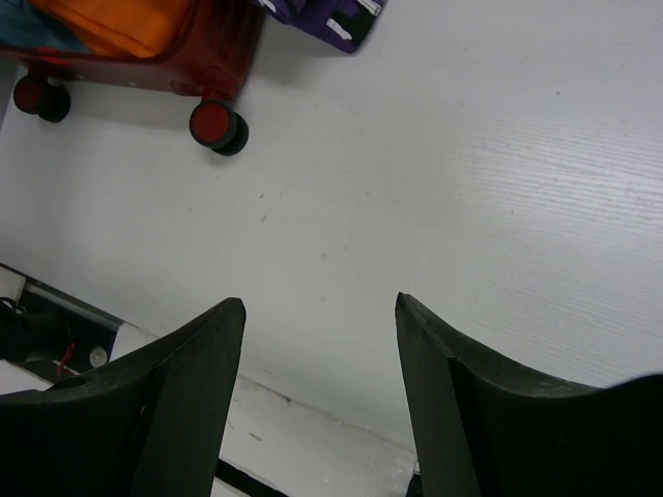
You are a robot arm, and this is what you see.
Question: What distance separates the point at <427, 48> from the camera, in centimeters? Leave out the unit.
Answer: 42.8

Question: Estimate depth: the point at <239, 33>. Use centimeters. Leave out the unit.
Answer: 45.7

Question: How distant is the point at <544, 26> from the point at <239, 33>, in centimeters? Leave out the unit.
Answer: 31.7

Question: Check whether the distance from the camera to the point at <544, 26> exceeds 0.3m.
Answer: Yep

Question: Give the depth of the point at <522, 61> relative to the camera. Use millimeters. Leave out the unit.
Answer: 394

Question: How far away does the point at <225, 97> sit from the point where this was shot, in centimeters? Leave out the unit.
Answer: 49.0

